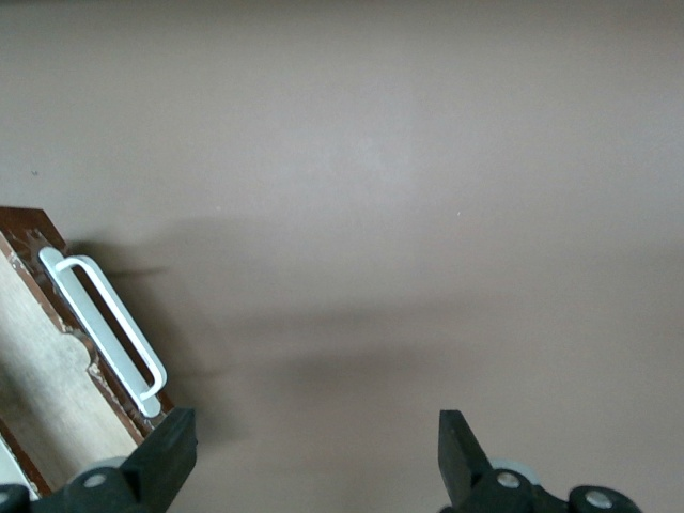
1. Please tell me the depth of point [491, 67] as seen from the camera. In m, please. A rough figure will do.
0.55 m
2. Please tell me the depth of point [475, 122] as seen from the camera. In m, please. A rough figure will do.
0.56 m
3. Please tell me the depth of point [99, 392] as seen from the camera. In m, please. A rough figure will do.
0.43 m
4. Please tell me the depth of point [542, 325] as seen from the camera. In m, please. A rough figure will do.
0.60 m
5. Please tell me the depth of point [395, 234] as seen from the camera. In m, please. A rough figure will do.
0.58 m
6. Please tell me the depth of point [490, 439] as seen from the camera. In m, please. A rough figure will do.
0.62 m
